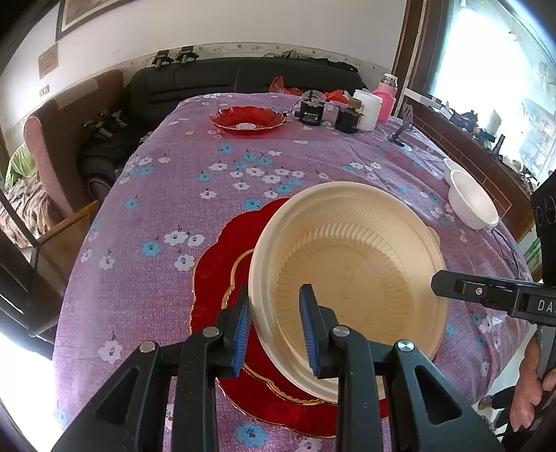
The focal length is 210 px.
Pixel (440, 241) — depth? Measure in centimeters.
Approximately 26.4 centimeters
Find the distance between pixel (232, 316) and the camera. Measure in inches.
Approximately 3.5 inches
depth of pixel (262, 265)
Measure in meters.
Approximately 0.113 meters
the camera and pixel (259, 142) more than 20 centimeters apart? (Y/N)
Y
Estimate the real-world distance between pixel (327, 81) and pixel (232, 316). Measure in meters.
Approximately 1.706 meters
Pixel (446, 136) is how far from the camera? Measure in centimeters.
Approximately 88.6 centimeters
